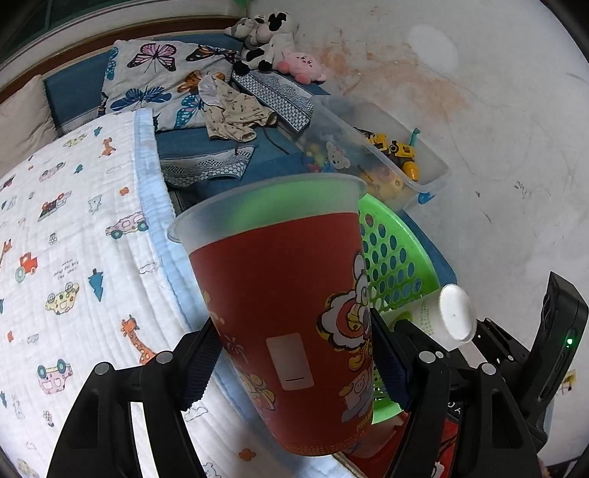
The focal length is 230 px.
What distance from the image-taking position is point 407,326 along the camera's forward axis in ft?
0.523

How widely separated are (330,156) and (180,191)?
459 millimetres

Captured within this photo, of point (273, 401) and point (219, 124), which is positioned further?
point (219, 124)

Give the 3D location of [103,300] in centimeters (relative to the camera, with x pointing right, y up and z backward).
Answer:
(-16.5, -5.1, -14.7)

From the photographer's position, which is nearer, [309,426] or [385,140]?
[309,426]

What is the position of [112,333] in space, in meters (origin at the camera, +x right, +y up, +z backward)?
(-0.149, -0.074, -0.137)

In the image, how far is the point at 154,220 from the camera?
0.204m

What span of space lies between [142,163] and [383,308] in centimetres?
40.0

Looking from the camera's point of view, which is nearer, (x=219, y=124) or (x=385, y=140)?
(x=385, y=140)

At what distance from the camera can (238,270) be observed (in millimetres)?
73

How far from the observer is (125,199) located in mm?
206

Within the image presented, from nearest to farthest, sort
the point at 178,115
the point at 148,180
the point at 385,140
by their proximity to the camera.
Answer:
the point at 148,180
the point at 385,140
the point at 178,115

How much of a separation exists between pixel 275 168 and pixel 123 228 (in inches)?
24.40

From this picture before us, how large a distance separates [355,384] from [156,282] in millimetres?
171

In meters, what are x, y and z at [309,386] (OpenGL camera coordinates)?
(0.006, -0.054, -0.074)

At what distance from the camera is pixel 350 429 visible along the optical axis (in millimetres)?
77

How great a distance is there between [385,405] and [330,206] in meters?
0.191

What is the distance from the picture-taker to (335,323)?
7.6 cm

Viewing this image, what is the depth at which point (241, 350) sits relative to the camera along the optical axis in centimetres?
7.9

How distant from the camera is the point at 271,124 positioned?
88.6 centimetres

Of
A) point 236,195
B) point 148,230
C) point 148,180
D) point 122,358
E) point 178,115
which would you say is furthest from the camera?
point 178,115

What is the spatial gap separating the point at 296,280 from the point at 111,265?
193 mm

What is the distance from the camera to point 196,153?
709 millimetres
